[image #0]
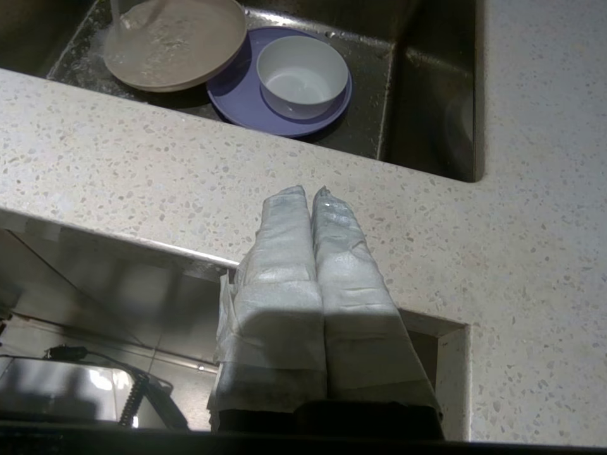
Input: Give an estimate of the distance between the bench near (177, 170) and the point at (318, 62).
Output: around 40.3 cm
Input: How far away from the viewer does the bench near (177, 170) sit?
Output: around 25.4 cm
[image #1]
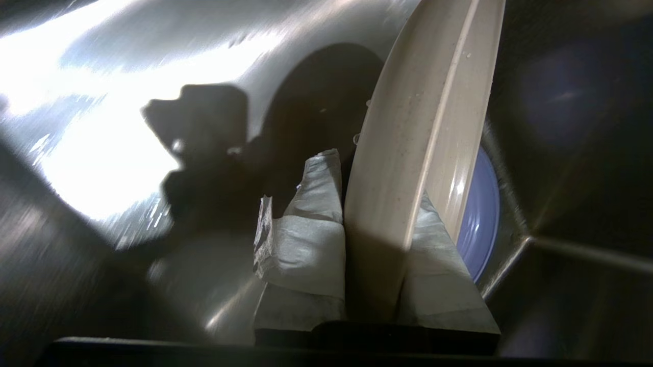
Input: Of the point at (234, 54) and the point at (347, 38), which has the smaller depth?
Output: the point at (234, 54)
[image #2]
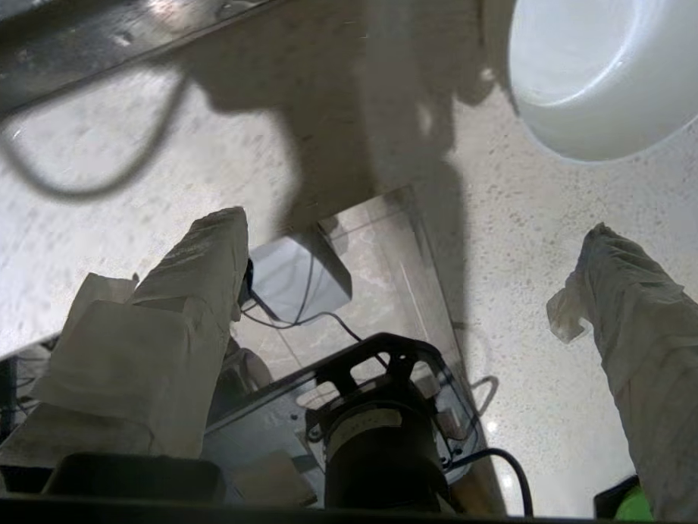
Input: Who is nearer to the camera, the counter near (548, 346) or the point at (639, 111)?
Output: the point at (639, 111)
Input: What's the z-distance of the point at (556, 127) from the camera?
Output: around 23.5 cm
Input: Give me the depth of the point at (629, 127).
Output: around 22.7 cm
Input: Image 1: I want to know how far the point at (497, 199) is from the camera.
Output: around 39.9 cm
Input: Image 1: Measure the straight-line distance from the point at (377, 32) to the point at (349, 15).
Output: around 3.2 cm
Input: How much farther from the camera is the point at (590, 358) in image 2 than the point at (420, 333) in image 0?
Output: 11.2 cm
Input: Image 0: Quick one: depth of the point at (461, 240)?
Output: around 26.3 cm
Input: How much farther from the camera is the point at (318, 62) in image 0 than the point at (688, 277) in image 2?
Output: 24.1 cm
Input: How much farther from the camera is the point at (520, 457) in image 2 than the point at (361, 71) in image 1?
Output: 12.3 cm
